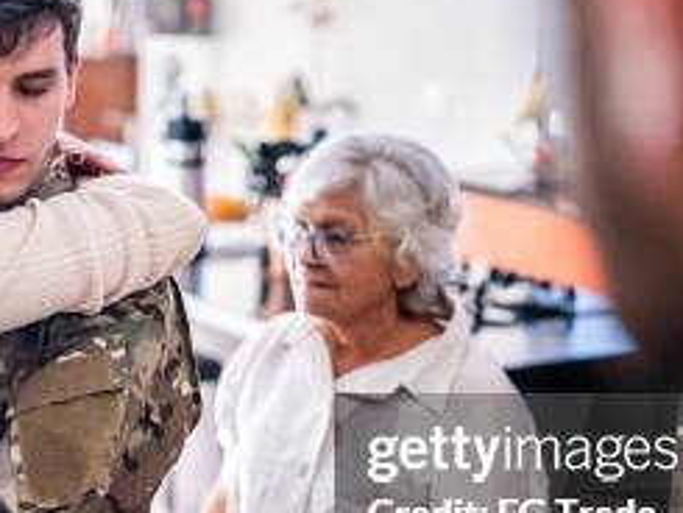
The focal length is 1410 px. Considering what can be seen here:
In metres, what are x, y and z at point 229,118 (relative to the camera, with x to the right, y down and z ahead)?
(-0.55, -0.67, 6.88)

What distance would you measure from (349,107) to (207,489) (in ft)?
10.1

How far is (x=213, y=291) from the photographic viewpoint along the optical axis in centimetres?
319

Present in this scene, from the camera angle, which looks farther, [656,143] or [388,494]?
[388,494]

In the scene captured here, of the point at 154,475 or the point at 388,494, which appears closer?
the point at 154,475

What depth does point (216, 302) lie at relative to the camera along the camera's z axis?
3065 millimetres

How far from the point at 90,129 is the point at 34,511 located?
21.9 feet

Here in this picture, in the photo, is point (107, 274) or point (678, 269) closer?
point (678, 269)

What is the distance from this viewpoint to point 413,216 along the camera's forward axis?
1825 mm

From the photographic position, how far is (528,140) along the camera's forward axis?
4490 millimetres

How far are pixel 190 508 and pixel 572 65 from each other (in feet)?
10.6

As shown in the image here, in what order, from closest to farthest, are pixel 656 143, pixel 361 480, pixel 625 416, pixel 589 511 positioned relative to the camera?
pixel 656 143 → pixel 625 416 → pixel 589 511 → pixel 361 480

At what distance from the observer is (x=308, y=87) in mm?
6286

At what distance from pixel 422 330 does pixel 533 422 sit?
0.36m

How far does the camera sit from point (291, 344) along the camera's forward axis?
1816 mm

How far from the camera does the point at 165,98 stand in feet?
22.4

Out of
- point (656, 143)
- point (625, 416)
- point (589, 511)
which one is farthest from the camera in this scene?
point (589, 511)

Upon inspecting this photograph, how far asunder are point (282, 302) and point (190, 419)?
1.78 m

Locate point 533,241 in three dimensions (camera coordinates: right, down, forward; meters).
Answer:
(0.48, -0.04, 3.61)

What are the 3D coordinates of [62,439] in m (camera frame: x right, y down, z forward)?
(-0.21, 0.14, 1.07)

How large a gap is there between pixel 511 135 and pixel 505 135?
0.05m

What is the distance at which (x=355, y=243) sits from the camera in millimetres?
1805

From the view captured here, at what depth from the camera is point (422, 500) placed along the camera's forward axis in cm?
164
